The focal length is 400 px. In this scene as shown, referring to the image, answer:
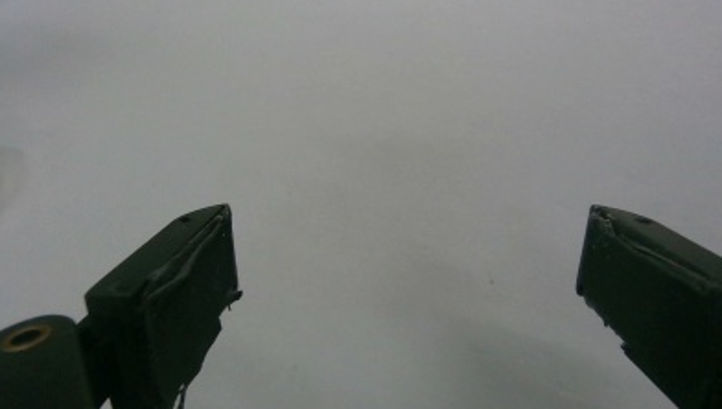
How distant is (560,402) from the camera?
0.390 feet

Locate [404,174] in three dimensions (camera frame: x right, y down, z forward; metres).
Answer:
(0.018, -0.013, 0.170)

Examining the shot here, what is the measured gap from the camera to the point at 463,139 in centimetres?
17.7

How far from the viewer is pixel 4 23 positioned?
28.8 cm

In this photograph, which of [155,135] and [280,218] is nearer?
[280,218]

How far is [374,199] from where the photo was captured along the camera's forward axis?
165 mm

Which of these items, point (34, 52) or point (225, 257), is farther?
point (34, 52)

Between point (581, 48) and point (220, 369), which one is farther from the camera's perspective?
point (581, 48)

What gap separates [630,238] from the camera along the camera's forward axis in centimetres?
7.8

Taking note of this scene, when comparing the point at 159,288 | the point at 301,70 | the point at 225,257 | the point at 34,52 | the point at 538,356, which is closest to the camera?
the point at 159,288

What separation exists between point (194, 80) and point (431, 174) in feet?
0.468

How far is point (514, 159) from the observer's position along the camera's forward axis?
169 millimetres

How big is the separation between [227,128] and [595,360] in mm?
179

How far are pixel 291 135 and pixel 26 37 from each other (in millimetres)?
223

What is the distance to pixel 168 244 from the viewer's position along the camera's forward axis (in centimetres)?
7.6

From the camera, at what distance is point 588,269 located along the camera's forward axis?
9.0 cm

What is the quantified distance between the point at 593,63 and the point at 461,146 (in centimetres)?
8.9

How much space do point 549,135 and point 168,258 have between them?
0.161m

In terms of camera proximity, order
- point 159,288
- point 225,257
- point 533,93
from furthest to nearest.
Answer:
point 533,93
point 225,257
point 159,288

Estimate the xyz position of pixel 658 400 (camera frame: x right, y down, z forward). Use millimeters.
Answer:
(88, 58, 116)

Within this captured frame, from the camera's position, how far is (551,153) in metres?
0.169

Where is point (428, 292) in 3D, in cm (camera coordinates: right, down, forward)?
(2.4, 3.1, 14.1)
